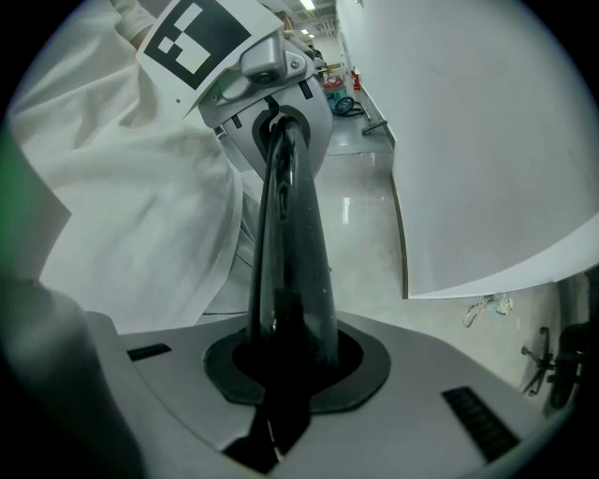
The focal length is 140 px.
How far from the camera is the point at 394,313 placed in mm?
738

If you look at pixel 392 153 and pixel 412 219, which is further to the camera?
pixel 392 153

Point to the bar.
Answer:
(290, 263)

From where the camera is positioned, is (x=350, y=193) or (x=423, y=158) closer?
(x=423, y=158)

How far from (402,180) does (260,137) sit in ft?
3.549

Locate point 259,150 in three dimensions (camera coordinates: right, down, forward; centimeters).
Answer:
(-4.3, -8.8, 12.6)

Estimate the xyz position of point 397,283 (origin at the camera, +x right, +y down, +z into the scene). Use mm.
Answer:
(624, 302, 807)

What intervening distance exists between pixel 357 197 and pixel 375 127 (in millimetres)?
716

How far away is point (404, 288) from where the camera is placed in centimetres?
74.9

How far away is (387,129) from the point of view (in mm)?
989

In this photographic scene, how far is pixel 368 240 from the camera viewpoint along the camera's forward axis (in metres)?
0.990

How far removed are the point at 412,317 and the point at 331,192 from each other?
1173 mm

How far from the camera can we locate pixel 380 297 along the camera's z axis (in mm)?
812

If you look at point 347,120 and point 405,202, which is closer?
point 405,202

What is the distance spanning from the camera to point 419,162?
0.567 m

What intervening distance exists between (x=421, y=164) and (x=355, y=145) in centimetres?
69.5

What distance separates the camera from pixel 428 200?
1.747ft

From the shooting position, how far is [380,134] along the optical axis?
1058 millimetres
